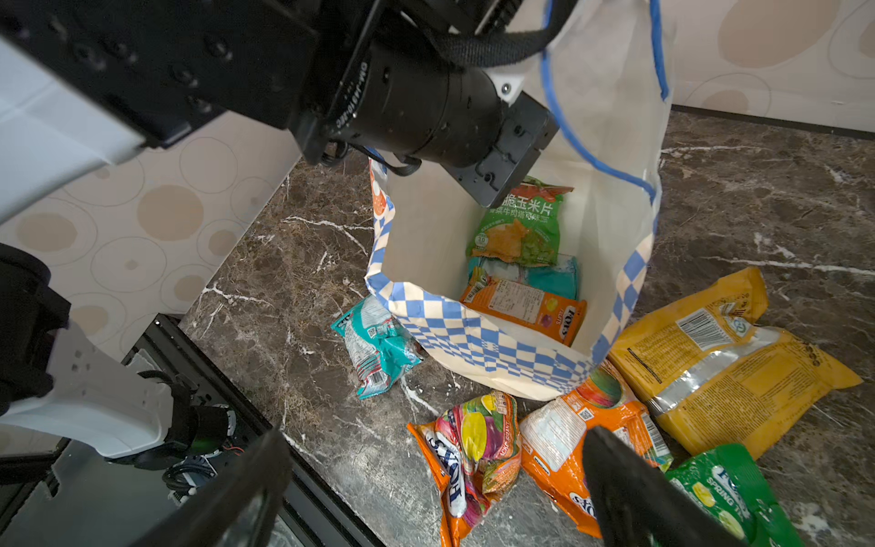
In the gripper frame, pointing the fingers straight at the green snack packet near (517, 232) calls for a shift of 11.6cm right and 6.3cm down.
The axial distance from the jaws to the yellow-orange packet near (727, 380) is 17.3cm.
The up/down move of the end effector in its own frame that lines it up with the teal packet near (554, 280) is 10.6cm down.
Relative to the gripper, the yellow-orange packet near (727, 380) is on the right.
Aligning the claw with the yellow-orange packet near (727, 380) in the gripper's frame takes 29.6cm right and 14.5cm down.
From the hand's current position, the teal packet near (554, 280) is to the right.
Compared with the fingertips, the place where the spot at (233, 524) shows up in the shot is lower.
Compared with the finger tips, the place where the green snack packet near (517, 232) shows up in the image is higher.
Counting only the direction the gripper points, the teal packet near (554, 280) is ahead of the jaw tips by 30.5cm.
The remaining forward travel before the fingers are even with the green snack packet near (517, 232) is 35.9cm.
